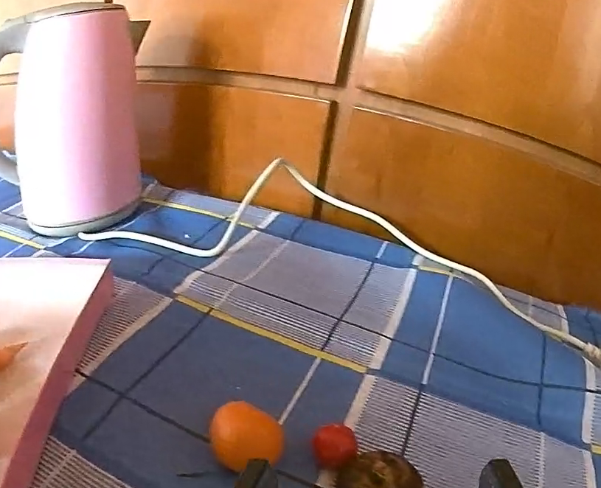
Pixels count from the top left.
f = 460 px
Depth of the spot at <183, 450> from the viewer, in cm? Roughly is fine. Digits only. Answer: 23
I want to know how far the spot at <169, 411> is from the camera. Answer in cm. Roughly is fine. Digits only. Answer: 25
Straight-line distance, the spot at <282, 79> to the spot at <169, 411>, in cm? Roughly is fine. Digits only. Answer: 39
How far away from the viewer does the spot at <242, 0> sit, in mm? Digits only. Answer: 487
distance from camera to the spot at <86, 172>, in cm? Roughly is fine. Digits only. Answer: 43
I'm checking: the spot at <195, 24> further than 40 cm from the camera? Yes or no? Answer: yes
